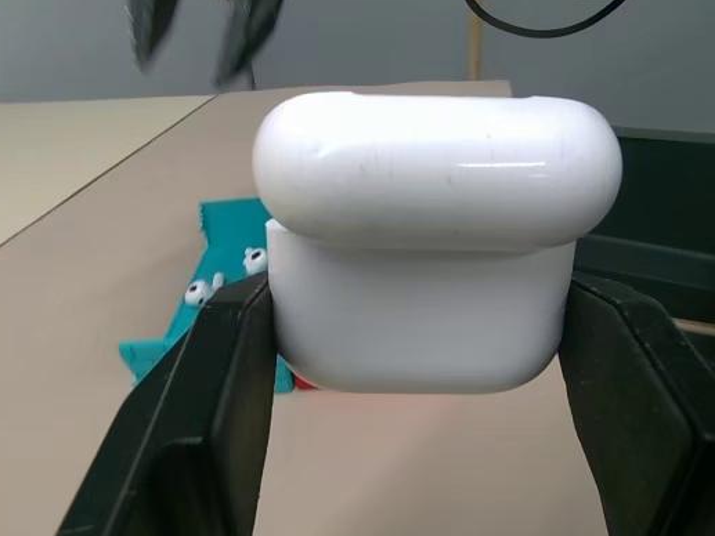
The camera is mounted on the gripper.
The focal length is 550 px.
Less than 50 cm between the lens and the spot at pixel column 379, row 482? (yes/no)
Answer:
yes
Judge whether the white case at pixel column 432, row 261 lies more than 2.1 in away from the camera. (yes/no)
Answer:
yes
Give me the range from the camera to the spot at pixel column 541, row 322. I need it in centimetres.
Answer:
approximately 8 cm
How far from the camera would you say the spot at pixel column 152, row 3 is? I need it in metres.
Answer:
approximately 0.19 m
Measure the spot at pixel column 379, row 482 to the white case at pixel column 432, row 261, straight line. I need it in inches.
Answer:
approximately 5 in
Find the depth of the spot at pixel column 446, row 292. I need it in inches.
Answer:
approximately 3 in
